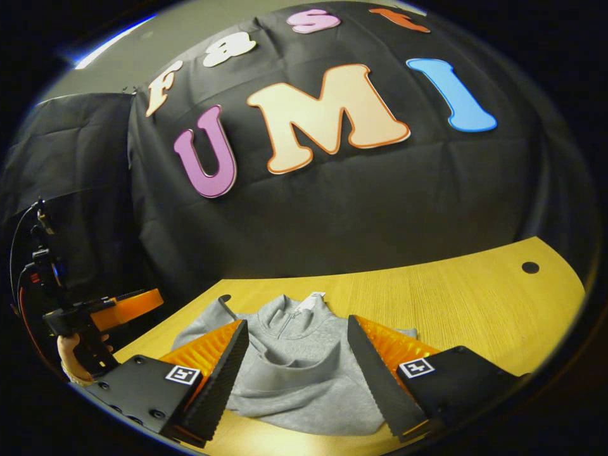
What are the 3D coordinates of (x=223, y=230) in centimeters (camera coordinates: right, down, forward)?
(-27.5, 1.0, 66.3)

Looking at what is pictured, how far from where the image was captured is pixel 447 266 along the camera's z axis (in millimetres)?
405

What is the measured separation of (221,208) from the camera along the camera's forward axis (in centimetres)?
63.2

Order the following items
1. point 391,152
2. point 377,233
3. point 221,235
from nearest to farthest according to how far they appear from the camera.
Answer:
point 391,152
point 377,233
point 221,235

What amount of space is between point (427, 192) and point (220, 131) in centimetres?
60.7

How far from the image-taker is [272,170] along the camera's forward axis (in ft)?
1.741

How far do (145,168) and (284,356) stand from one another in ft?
3.191

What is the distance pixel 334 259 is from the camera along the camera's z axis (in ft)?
1.867

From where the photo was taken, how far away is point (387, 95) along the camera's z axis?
364 mm

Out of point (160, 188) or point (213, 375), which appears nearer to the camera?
point (213, 375)

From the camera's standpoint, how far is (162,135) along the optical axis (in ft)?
1.949

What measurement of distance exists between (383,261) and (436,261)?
15.0cm

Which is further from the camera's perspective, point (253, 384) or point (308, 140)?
point (308, 140)

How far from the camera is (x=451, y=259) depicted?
424mm

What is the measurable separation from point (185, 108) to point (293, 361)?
0.901 metres

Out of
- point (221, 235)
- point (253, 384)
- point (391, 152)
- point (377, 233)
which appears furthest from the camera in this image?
point (221, 235)

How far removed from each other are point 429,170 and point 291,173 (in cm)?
35.1

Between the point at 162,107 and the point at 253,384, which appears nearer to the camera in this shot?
the point at 253,384

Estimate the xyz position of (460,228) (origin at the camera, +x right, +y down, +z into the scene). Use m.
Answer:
(0.398, -0.003, 0.405)

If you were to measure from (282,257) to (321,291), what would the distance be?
18.3 centimetres

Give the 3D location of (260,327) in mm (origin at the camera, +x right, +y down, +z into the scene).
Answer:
(-92, 244, 387)

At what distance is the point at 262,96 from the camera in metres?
0.458

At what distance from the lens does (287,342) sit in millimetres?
317
